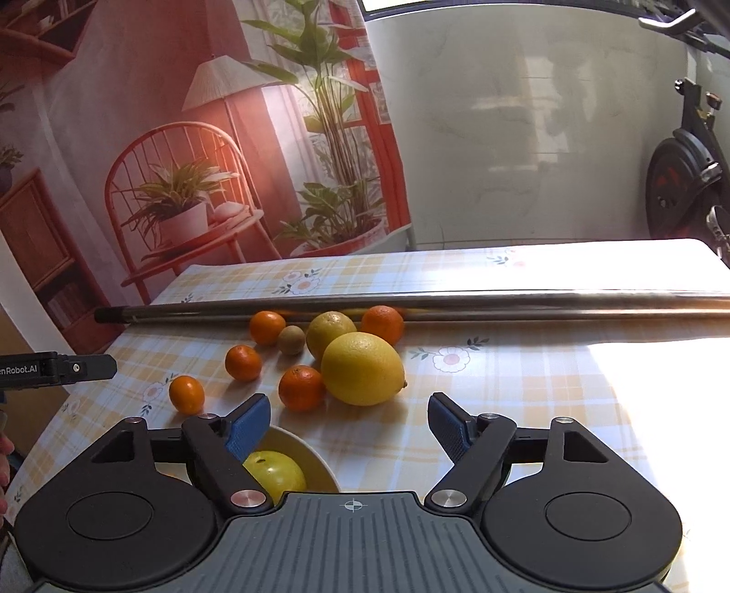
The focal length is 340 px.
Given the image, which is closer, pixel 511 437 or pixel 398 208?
pixel 511 437

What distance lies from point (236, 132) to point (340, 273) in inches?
25.20

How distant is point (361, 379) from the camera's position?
0.235m

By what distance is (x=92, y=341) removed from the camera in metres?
0.821

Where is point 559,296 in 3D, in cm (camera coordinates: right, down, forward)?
(18.3, -2.0, 25.8)

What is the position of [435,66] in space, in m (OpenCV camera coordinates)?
(0.305, -0.904, 0.946)

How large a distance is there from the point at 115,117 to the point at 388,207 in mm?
904

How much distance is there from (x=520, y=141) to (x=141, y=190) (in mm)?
1271

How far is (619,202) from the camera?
1.002 m

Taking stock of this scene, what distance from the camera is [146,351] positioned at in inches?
16.26

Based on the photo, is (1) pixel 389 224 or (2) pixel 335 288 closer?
(2) pixel 335 288

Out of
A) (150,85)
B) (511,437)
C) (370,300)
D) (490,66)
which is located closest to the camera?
(511,437)

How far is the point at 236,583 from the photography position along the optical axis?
0.112 ft

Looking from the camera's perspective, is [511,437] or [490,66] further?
[490,66]

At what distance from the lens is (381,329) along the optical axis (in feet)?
0.952

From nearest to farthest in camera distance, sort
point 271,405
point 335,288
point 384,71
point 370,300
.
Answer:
point 271,405 → point 370,300 → point 335,288 → point 384,71

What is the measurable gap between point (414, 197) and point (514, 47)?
2.459 ft

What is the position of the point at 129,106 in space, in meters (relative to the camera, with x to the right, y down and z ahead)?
(-0.565, -0.544, 0.610)

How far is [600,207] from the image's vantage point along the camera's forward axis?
3.463 feet

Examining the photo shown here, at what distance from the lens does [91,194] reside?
2.180 ft

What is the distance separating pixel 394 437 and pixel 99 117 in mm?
969

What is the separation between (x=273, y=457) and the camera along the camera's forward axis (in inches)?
7.52

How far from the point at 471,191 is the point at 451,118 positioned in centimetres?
30.7
